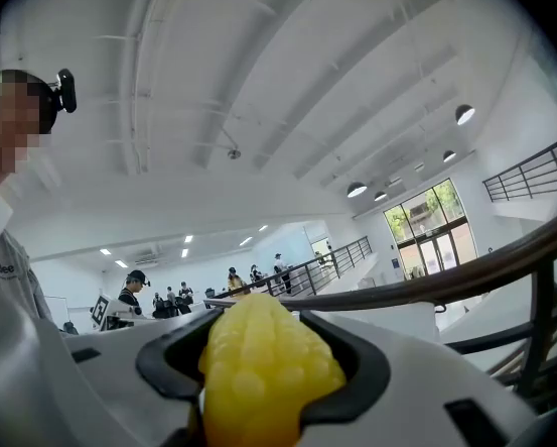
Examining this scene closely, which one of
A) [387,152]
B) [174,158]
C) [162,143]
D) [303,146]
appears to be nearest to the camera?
[162,143]

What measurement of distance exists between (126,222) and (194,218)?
3.861 ft

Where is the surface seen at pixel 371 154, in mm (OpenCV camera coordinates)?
(2987, -2199, 4353)

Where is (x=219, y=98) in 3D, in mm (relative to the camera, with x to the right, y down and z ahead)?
(-841, -1893, 1827)

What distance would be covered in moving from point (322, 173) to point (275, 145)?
7.342ft

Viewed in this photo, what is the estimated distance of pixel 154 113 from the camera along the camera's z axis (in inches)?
58.78

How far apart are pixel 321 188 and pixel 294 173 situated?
142.7 cm

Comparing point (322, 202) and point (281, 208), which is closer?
point (281, 208)

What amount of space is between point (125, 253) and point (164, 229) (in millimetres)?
4576

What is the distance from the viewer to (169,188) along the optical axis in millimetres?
2367

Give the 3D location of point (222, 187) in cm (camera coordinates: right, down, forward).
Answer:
(-119.2, -78.6, 306.7)

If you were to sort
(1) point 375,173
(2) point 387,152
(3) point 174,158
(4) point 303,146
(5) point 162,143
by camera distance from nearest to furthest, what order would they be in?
1. (5) point 162,143
2. (3) point 174,158
3. (4) point 303,146
4. (2) point 387,152
5. (1) point 375,173

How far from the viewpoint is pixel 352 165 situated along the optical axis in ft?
15.77

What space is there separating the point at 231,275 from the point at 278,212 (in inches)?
81.80

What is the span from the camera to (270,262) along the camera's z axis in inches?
244.76

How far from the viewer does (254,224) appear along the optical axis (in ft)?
11.00

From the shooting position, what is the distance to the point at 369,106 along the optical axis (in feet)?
9.67

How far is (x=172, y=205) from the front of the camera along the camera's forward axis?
2.31 m

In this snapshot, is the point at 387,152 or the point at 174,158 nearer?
the point at 174,158

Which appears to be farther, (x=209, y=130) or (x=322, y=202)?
(x=322, y=202)

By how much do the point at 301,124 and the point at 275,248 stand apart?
458.9 centimetres

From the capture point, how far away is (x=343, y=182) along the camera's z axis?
567.1 cm

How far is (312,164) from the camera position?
4311 mm
